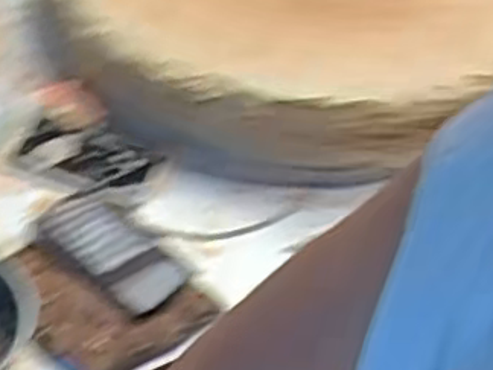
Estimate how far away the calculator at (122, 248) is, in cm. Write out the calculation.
Opposite edges: (52, 206), (168, 300)
True size ≈ 15.1 cm
Size in pixels = √((168 - 52)² + (300 - 206)²) = 149 px
Focal length ≈ 920 px
Depth = focal length × true size / size in pixels = 920 × 15.1 / 149 = 93.2 cm
